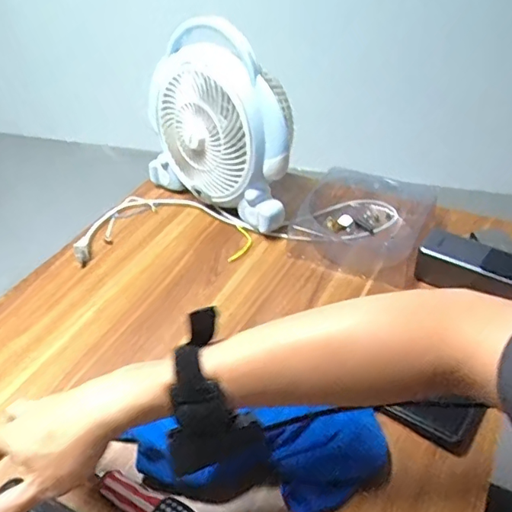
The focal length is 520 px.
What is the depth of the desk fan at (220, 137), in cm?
75.6
